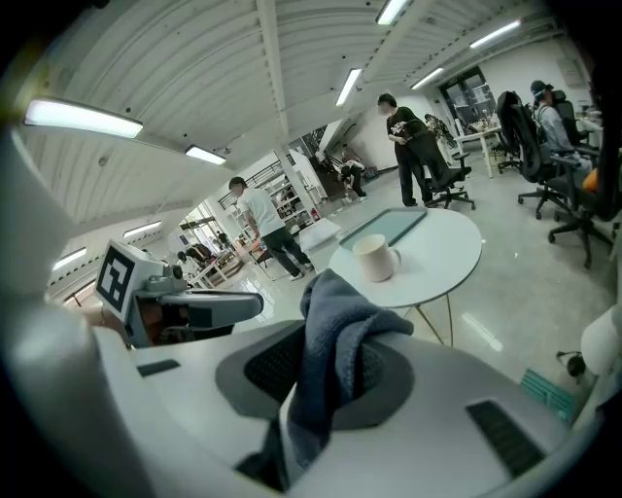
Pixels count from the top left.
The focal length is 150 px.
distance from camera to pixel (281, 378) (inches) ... 2.8
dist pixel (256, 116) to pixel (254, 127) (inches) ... 12.6
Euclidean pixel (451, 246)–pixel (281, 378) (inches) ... 16.8
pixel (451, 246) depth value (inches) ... 11.4
